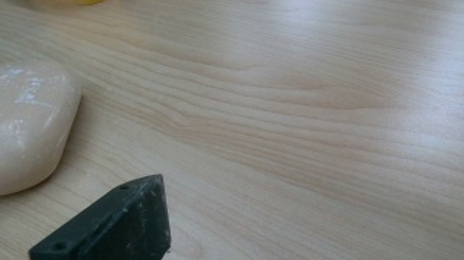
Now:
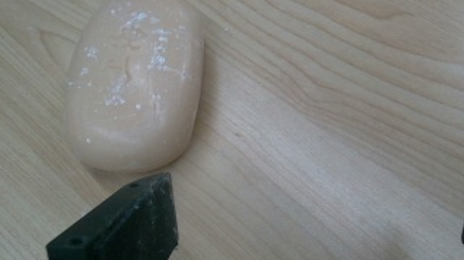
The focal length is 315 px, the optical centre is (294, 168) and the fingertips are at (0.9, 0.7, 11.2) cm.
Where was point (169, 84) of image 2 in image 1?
[35, 112]
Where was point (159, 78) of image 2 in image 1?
[25, 108]
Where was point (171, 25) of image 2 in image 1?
[46, 75]
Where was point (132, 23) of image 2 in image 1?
[7, 76]
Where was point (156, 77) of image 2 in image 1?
[22, 107]
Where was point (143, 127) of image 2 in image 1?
[0, 144]
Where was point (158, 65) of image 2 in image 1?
[26, 100]
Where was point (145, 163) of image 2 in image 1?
[1, 182]
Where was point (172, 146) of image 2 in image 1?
[32, 161]
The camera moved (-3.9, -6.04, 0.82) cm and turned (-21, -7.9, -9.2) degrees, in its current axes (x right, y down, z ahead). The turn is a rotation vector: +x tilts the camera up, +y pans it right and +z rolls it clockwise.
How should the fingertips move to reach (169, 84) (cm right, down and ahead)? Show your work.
In image 1: (35, 112)
Lens distortion: small
Without the rotation = (35, 112) rotated by (21, 7.9, 9.2) degrees = (88, -51)
Shift in y = -51 - 84 = -135 px
Pixels from centre = -51 - 168 = -219 px
Depth = (focal length * move down - pixels from centre * move ahead) / shift = (315 * (-6.04) - (-219) * 0.82) / (-135) = (-1902.6 - (-179.58)) / (-135) = -1723.02 / (-135) = 12.8 cm
Right of the camera = (x - centre x) * depth / focal length = (169 - 294) * 12.8 / 315 = -5.1 cm
Down from the camera = (y - centre y) * depth / focal length = (84 - 168) * 12.8 / 315 = -3.4 cm
Offset = (right, down, depth) - fingertips = (-5.1, -3.4, 12.8) - (0.9, 0.7, 11.2) = (-6.0, -4.1, 1.6) cm
Is that point where the fingertips would close? no
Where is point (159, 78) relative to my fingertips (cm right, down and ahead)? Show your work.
In image 1: (25, 108)
Lens distortion: small
Without the rotation = (25, 108) rotated by (21, 7.9, 9.2) degrees = (78, -57)
Shift in y = -57 - 78 = -135 px
Pixels from centre = -57 - 168 = -225 px
Depth = (focal length * move down - pixels from centre * move ahead) / shift = (315 * (-6.04) - (-225) * 0.82) / (-135) = (-1902.6 - (-184.5)) / (-135) = -1718.1 / (-135) = 12.7 cm
Right of the camera = (x - centre x) * depth / focal length = (159 - 294) * 12.7 / 315 = -5.4 cm
Down from the camera = (y - centre y) * depth / focal length = (78 - 168) * 12.7 / 315 = -3.6 cm
Offset = (right, down, depth) - fingertips = (-5.4, -3.6, 12.7) - (0.9, 0.7, 11.2) = (-6.3, -4.3, 1.5) cm
Is that point where the fingertips would close? no
